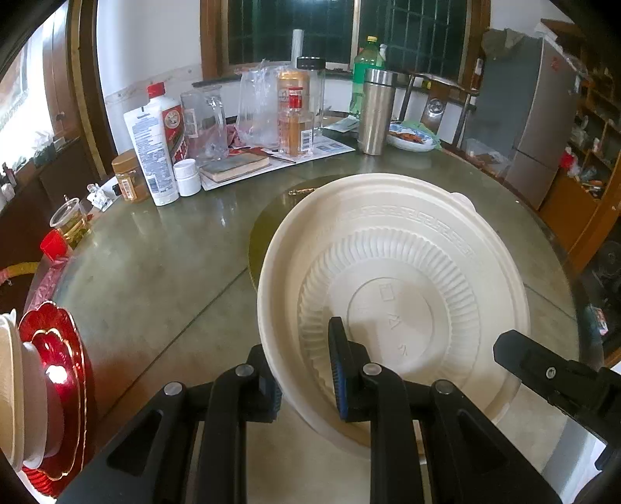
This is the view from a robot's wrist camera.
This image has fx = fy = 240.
<question>At which pixel can you see an amber bottle, and how far away, in millimeters? Format: JSON</question>
<answer>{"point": [296, 128], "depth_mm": 372}</answer>
<question>Measured from the camera, is point (425, 139) farther than the book? Format: JSON</question>
<answer>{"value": true}</answer>
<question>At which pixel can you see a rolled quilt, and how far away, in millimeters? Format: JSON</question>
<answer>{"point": null, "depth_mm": null}</answer>
<question>The red cap at pixel (156, 90) to point (259, 129), how far (millimeters)? Format: JSON</question>
<answer>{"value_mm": 212}</answer>
<question>Depth estimate for the white tube at pixel (150, 155), please. Give it in millimeters. Format: JSON</question>
<answer>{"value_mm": 252}</answer>
